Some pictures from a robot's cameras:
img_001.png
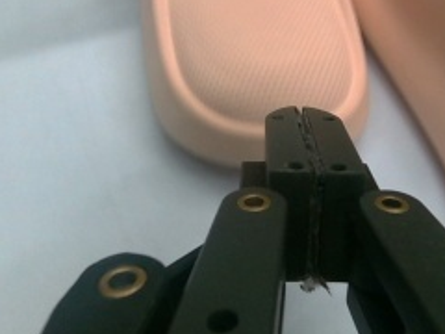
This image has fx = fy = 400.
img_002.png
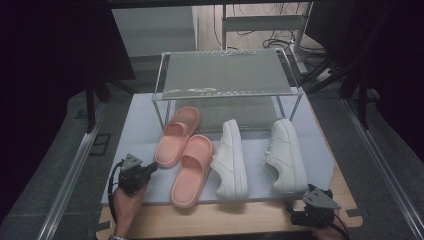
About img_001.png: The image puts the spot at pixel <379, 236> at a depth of 66 mm.
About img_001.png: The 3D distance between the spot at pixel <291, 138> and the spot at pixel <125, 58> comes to 117 mm.
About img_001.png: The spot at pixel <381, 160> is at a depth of 158 mm.
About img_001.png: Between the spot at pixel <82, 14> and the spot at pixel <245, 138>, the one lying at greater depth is the spot at pixel <82, 14>.
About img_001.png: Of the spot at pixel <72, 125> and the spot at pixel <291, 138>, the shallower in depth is the spot at pixel <291, 138>.
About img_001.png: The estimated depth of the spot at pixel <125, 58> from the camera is 186 mm.
